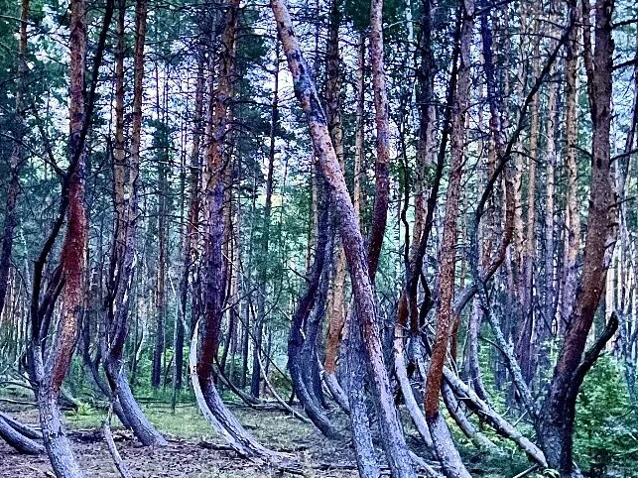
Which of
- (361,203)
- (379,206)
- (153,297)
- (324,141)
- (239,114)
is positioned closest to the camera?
(324,141)

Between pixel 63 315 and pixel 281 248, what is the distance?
23.8m

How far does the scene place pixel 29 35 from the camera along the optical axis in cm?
1750

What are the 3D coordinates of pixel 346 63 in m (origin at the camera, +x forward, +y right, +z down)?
(21.57, 0.61, -4.24)

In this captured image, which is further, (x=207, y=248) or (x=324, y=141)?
(x=207, y=248)

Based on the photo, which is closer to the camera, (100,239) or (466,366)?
(466,366)

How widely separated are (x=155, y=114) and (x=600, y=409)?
21156mm

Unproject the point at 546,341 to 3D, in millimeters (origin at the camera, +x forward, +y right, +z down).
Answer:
(20706, 5186, 2414)

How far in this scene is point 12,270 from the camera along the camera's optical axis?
1460 inches

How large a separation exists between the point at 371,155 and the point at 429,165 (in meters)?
8.40

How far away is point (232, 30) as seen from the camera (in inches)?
582

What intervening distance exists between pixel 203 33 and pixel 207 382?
721 cm

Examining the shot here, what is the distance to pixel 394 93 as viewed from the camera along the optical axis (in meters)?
19.6

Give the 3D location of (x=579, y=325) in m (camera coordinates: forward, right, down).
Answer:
(8.52, 2.43, 0.84)

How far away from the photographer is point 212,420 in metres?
15.5

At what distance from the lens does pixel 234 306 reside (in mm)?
23370

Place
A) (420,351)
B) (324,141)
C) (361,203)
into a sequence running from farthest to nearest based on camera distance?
1. (361,203)
2. (420,351)
3. (324,141)

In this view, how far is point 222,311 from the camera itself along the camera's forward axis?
16331mm

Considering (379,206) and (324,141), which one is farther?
(379,206)

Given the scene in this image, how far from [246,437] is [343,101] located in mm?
9130

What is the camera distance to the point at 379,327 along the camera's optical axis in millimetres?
8296

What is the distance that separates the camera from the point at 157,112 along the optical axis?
2626cm

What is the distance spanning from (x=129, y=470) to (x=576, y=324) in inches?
270
